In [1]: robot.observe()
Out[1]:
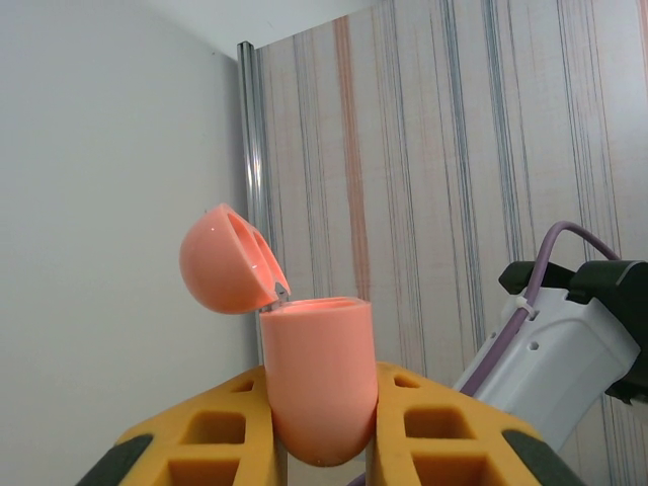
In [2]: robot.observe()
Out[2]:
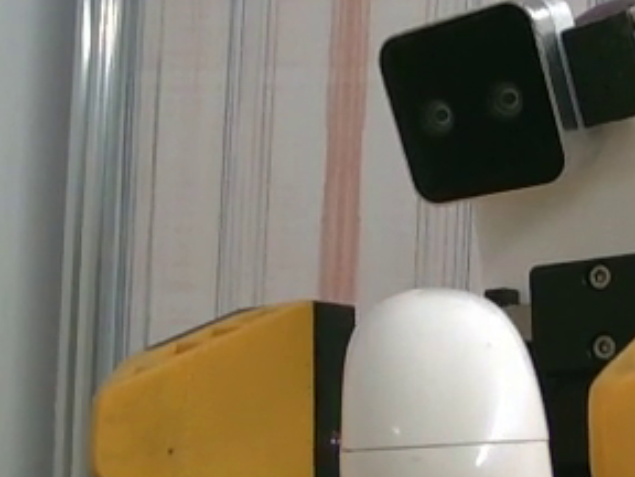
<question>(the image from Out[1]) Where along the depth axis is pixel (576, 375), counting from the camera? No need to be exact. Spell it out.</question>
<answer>Twenty-three centimetres.</answer>
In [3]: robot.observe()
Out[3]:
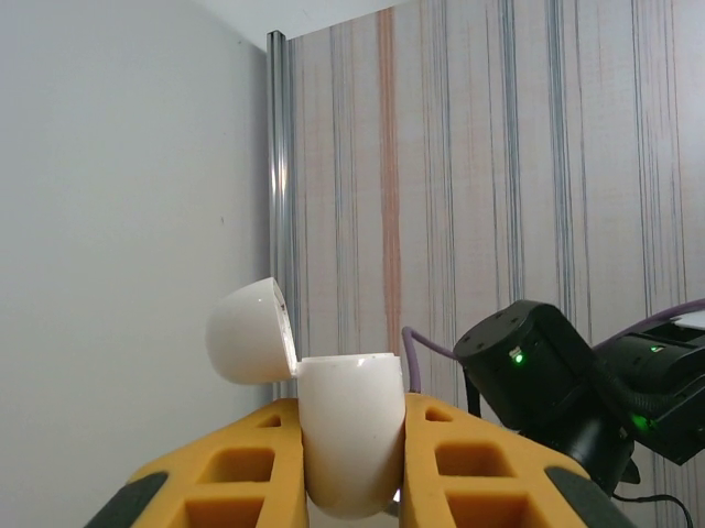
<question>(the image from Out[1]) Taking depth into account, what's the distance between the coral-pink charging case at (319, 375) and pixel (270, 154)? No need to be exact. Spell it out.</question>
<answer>Ninety-three centimetres.</answer>
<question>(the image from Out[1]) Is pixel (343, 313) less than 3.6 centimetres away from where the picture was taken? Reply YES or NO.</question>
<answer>NO.</answer>
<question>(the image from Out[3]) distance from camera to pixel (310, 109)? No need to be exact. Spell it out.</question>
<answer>Ninety-two centimetres.</answer>
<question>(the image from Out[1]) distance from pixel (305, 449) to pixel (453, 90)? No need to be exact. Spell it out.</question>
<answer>Eighty centimetres.</answer>
